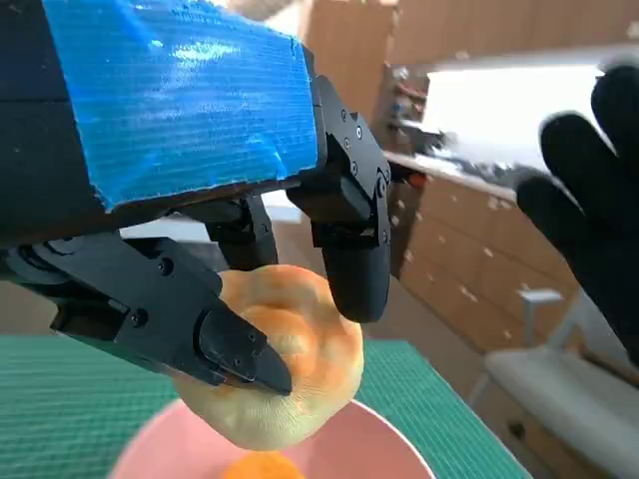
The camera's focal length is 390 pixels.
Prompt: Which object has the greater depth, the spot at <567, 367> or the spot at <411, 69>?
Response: spot at <411, 69>

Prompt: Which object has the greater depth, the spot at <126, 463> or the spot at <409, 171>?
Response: spot at <409, 171>

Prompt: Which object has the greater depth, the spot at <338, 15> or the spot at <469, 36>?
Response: spot at <338, 15>

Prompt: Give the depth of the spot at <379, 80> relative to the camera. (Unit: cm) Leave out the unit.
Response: 323

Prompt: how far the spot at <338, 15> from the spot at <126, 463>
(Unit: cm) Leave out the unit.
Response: 366

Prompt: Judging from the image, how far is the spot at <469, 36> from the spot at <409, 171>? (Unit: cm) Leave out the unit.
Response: 87

